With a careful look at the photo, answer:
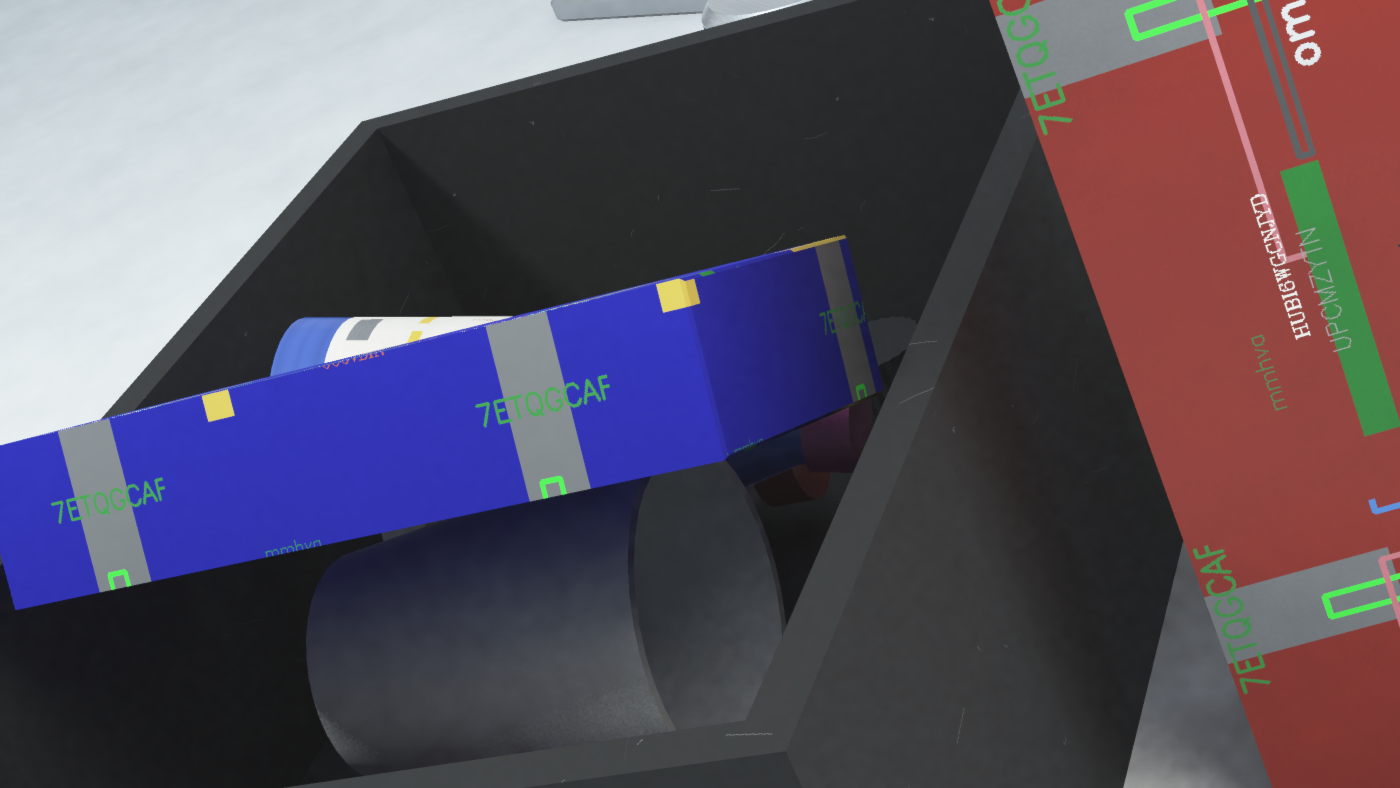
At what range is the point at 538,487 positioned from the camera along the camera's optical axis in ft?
1.90

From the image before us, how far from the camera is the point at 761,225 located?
2.765 feet

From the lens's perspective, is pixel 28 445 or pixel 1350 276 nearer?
pixel 1350 276

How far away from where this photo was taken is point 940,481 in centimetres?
55.1

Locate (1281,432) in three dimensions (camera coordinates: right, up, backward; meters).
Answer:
(0.116, -0.008, -0.543)

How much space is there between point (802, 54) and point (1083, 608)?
0.815 ft

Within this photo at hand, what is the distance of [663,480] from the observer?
0.69 meters

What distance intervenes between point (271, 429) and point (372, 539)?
0.22m

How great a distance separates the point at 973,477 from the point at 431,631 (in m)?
0.16

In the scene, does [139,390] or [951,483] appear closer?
[951,483]

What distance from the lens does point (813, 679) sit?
47.7 cm

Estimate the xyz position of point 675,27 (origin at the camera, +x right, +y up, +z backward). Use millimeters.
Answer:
(-11, 169, -1250)

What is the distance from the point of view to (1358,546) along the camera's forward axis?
0.55 m

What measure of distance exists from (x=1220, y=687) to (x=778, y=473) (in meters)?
0.14

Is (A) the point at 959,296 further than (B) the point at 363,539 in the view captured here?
No

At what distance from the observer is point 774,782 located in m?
0.47

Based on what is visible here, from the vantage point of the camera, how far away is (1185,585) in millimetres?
684
